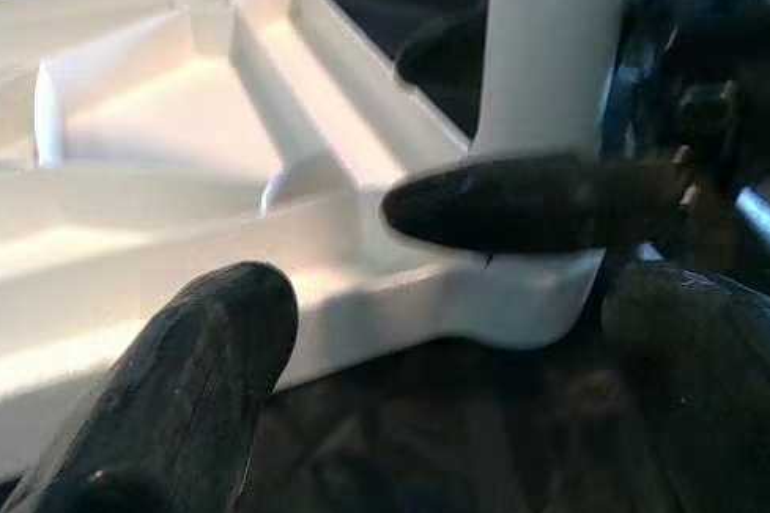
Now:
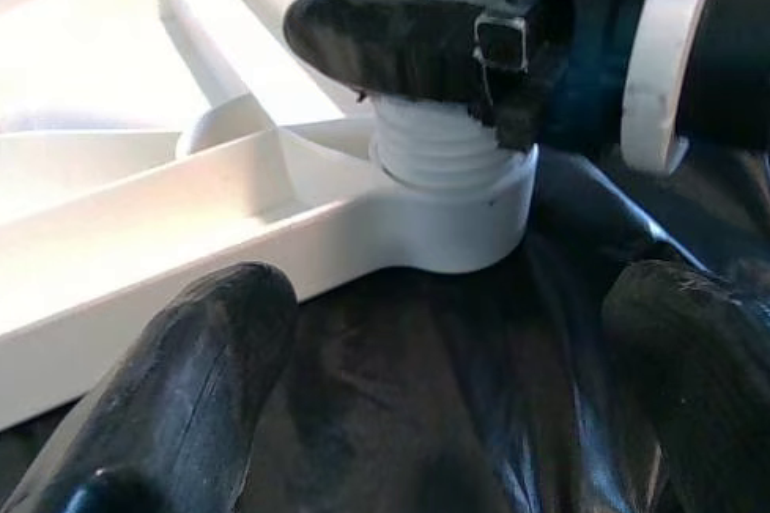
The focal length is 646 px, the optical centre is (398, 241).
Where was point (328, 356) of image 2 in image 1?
[387, 415]
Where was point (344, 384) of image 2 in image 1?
[401, 445]
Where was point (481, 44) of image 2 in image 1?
moved
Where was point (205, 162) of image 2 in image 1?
[282, 217]
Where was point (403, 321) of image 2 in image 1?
[460, 388]
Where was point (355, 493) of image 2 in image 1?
out of view
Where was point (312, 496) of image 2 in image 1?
out of view
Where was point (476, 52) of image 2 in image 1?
moved
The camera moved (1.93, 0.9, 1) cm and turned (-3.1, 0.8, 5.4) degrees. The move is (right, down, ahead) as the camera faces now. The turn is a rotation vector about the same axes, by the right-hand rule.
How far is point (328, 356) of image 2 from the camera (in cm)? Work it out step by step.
In image 1: (387, 415)
Lens distortion: small
Without the rotation = (387, 415) rotated by (3.1, -0.8, -5.4) degrees = (393, 379)
Shift in x = 393 - 328 = 65 px
Pixels from centre = 393 - 398 = -5 px
Depth = (focal length * move right - pixels from centre * move ahead) / shift = (646 * 1.93 - (-5) * 1) / 65 = (1246.78 - (-5)) / 65 = 1251.78 / 65 = 19.3 cm
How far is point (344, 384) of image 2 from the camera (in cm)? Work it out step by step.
In image 1: (401, 445)
Lens distortion: small
Without the rotation = (401, 445) rotated by (3.1, -0.8, -5.4) degrees = (409, 406)
Shift in x = 409 - 344 = 65 px
Pixels from centre = 409 - 398 = 11 px
Depth = (focal length * move right - pixels from centre * move ahead) / shift = (646 * 1.93 - 11 * 1) / 65 = (1246.78 - 11) / 65 = 1235.78 / 65 = 19.0 cm
